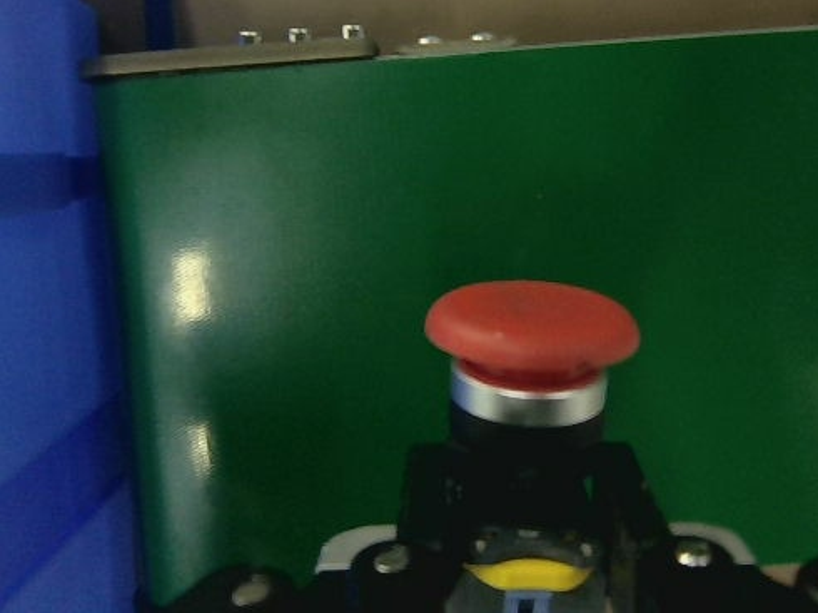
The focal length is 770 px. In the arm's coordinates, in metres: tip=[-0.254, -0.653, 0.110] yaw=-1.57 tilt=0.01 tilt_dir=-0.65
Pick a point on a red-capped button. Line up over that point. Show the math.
Red-capped button: at (531, 336)
Where the gripper would land: (516, 492)
Gap right in the picture ~ 0.003 m
Gap up in the picture ~ 0.035 m
Picture right, in the arm's axes = (cos(yaw), sin(yaw)) = (cos(-1.57), sin(-1.57)) = (0.001, -1.000)
Picture up, in the arm's axes = (-sin(yaw), cos(yaw)) = (1.000, 0.001)
Move = gap right * picture right + gap up * picture up = 0.003 * (0.001, -1.000) + 0.035 * (1.000, 0.001) = (0.035, -0.003) m
Goal = tip + move = (-0.254, -0.653) + (0.035, -0.003) = (-0.219, -0.656) m
Distance to move = sqrt(0.035**2 + (-0.003)**2) = 0.035 m
Lined up to begin with (within 0.02 m)? 0.035 >= 0.02, so no
